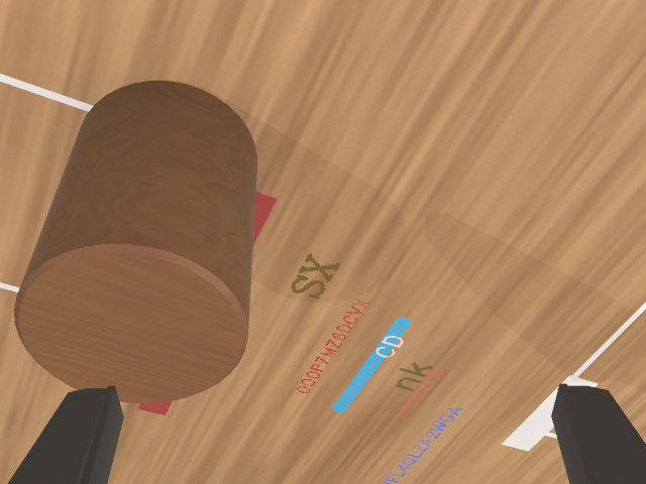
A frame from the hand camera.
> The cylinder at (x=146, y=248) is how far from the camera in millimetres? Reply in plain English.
Along the camera's viewing axis, the cylinder at (x=146, y=248) is 159 millimetres out.
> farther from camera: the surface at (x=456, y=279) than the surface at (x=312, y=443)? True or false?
false
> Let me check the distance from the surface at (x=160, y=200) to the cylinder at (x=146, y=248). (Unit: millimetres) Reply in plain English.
A straight line from the surface at (x=160, y=200) to the cylinder at (x=146, y=248) would be 16 millimetres long.
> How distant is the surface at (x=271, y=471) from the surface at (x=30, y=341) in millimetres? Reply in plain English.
Measured point to point, the surface at (x=30, y=341) and the surface at (x=271, y=471) are 179 millimetres apart.
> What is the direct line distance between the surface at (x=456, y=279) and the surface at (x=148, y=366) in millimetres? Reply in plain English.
The distance separating the surface at (x=456, y=279) and the surface at (x=148, y=366) is roughly 118 millimetres.
